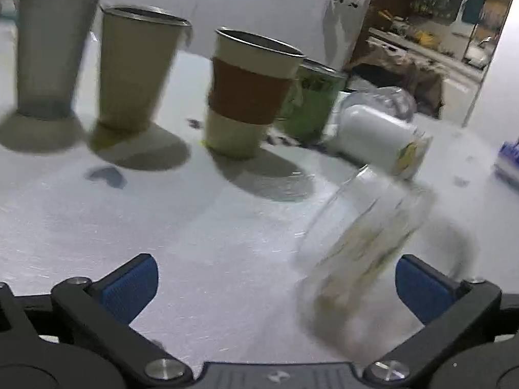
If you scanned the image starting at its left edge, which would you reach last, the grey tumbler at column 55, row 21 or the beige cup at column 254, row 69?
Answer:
the beige cup
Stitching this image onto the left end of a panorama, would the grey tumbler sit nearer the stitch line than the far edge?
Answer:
no
